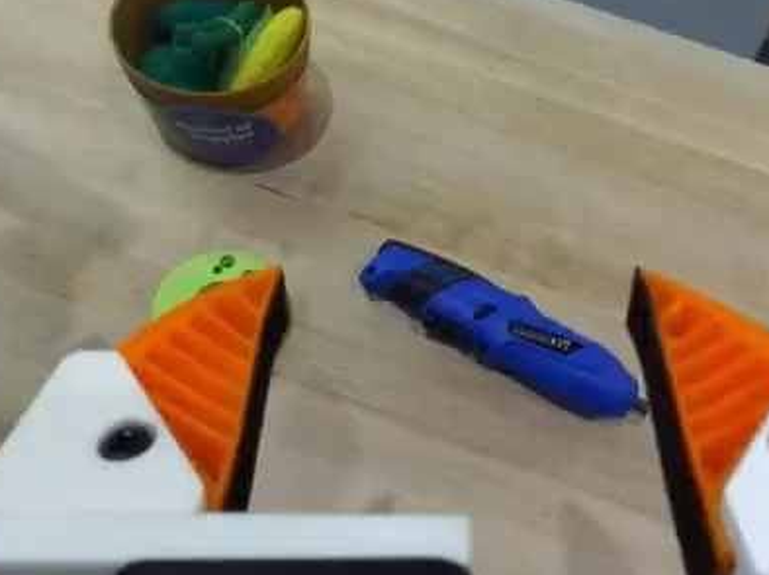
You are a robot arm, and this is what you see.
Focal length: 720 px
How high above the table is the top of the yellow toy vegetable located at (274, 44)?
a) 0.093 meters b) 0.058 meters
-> a
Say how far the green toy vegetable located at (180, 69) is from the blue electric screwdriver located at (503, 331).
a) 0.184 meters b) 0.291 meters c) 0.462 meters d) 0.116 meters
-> b
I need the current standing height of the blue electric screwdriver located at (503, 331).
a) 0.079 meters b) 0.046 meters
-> b
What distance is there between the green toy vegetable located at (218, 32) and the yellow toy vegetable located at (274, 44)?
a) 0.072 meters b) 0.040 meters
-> b
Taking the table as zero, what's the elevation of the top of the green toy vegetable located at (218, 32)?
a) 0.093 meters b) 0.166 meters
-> a
